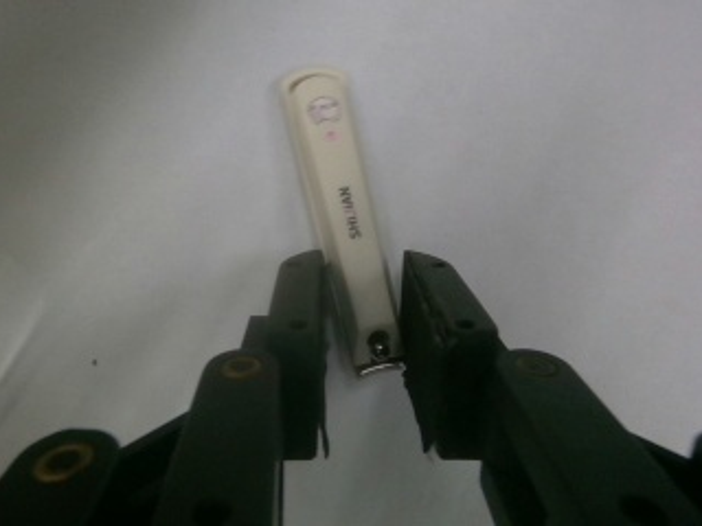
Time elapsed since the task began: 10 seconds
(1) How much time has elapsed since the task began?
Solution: 10 seconds.
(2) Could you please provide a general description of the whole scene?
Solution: A pale nail clipper with printed lettering and a small decorative picture lies on a plain white surface. The two dark jaws of a gripper extend from the bottom of the view and are positioned on either side of the clipper's lower end.
(3) Which is the more faraway one, the point at column 148, row 213 or the point at column 672, row 310?
Solution: The point at column 672, row 310.
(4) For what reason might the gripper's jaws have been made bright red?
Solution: The jaws are black, not bright red.
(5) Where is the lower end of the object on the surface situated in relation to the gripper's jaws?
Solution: The lower end of the object is between the two jaws of the gripper.
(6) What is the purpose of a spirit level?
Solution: A spirit level is used to check whether a surface is truly horizontal or vertical.
